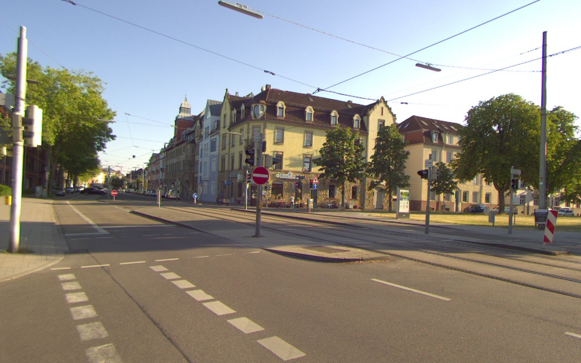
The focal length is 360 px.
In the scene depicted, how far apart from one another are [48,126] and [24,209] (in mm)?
29638

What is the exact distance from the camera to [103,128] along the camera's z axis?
53.9 metres

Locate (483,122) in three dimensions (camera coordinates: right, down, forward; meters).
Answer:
(26.81, -7.85, 50.77)

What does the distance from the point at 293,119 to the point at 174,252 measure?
44404 millimetres

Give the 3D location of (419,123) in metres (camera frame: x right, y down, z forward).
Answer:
(22.50, -9.69, 63.92)

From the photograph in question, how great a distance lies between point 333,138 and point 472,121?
23908mm

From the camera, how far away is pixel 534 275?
22.6 ft

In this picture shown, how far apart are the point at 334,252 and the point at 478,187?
69636 mm

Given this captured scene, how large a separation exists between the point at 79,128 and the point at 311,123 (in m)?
32.2

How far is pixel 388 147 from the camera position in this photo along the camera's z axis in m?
40.7

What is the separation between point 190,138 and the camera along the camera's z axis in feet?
248

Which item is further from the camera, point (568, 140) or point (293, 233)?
point (568, 140)

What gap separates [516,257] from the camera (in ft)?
29.9

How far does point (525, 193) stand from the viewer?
75411mm

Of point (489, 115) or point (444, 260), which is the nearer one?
point (444, 260)

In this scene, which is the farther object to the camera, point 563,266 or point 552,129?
point 552,129

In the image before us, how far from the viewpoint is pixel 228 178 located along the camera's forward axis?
51.6 m

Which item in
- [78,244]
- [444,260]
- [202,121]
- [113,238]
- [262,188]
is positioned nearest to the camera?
[444,260]

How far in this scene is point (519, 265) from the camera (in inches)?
319

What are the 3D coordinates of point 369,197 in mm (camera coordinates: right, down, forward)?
(12595, 2465, 57366)

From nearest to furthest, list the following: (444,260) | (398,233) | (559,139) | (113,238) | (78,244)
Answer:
1. (444,260)
2. (78,244)
3. (113,238)
4. (398,233)
5. (559,139)

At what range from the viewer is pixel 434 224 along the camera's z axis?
21265 mm

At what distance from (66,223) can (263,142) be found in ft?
120
